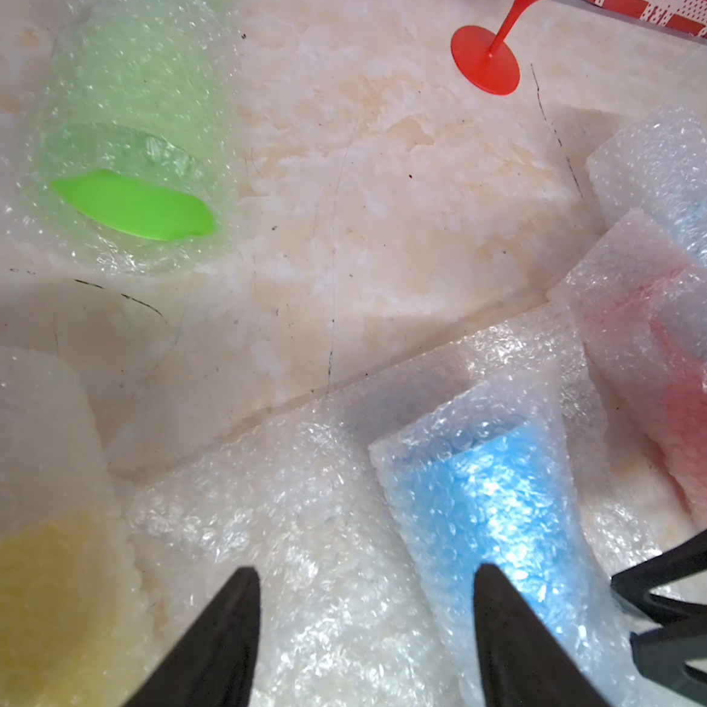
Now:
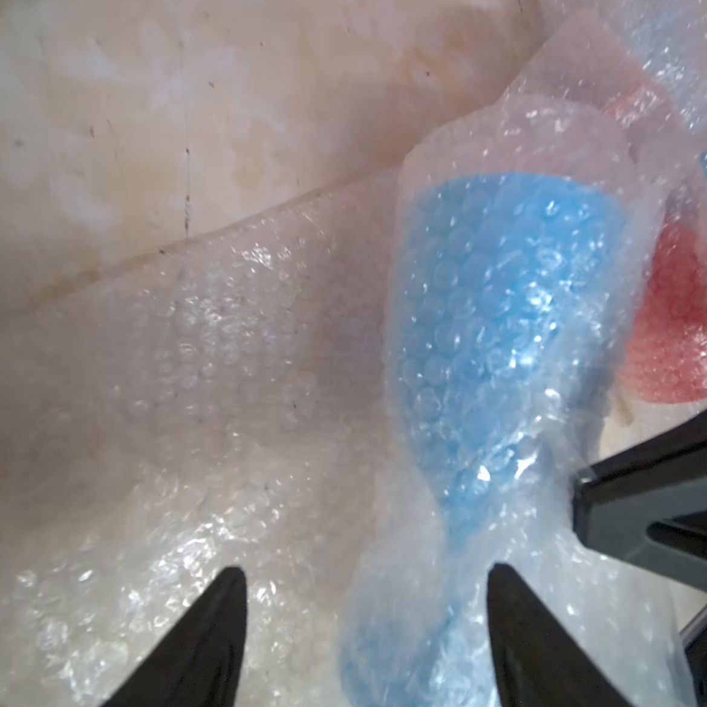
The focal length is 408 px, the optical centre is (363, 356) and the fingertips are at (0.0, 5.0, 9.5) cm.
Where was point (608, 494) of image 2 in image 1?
[652, 638]
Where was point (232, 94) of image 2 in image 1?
[364, 280]
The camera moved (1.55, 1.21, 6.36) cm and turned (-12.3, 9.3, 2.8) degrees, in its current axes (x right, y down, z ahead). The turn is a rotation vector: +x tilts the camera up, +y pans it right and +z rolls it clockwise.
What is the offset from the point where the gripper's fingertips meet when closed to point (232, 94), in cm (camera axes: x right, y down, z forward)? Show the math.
Same point in image 1: (364, 280)
Lens distortion: small, but non-square pixels can throw off triangulation
Depth by eye ≈ 19.4 cm
Right of the camera ≈ -6.3 cm
Down from the camera ≈ -11.7 cm
Offset = (right, down, depth) - fingertips = (-6.3, -11.7, 19.4) - (0.0, 5.0, 9.5) = (-6.3, -16.7, 9.9) cm
Is that point where the fingertips would close? no
